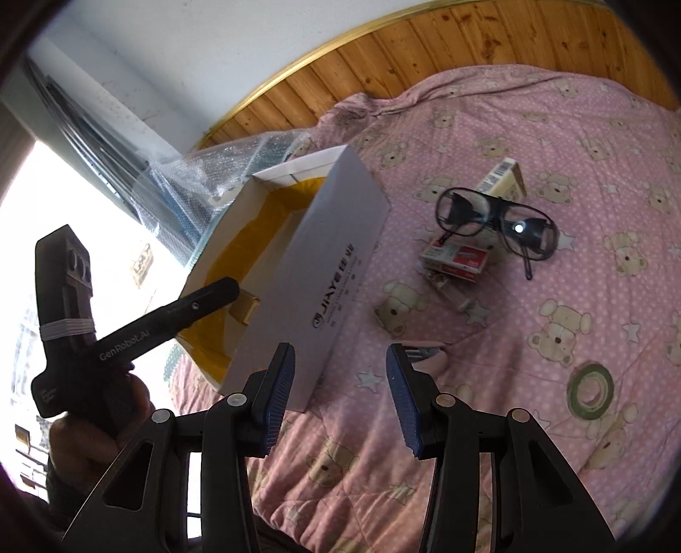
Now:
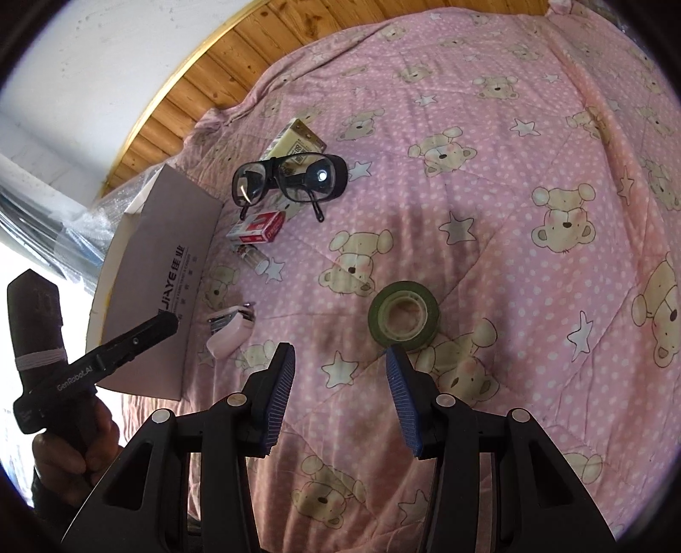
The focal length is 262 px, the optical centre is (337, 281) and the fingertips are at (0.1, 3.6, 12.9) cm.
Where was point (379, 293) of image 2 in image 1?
[576, 368]
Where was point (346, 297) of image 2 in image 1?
[550, 363]
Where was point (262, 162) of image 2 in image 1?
[485, 196]
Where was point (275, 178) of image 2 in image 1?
[500, 220]
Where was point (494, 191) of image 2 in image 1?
[653, 305]
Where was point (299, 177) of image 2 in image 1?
[509, 224]
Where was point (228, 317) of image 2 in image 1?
[424, 351]
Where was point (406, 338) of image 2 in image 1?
[589, 409]
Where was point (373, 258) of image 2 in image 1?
[576, 336]
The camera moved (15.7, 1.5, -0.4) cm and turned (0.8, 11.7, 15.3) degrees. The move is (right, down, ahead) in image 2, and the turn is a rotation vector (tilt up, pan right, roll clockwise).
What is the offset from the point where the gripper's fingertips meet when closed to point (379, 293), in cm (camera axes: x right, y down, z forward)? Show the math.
Match in image 1: (576, 368)
Lens distortion: too large to triangulate
Depth ≈ 17.9 cm
Right of the camera = (x - centre x) · depth / focal length = (379 - 337) · 17.9 / 262 = 2.9 cm
Down from the camera = (y - centre y) · depth / focal length = (293 - 281) · 17.9 / 262 = 0.8 cm
Offset = (right, down, depth) - fingertips = (2.9, 0.8, 17.9) - (0.1, 3.6, 12.9) = (2.8, -2.8, 5.0) cm
Would the fingertips close on that exact spot? no
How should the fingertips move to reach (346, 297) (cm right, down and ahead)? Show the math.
Match in image 1: (550, 363)
Lens distortion: too large to triangulate
Depth ≈ 20.2 cm
Right of the camera = (x - centre x) · depth / focal length = (346 - 337) · 20.2 / 262 = 0.7 cm
Down from the camera = (y - centre y) · depth / focal length = (297 - 281) · 20.2 / 262 = 1.2 cm
Offset = (right, down, depth) - fingertips = (0.7, 1.2, 20.2) - (0.1, 3.6, 12.9) = (0.6, -2.4, 7.3) cm
Would the fingertips close on that exact spot? no
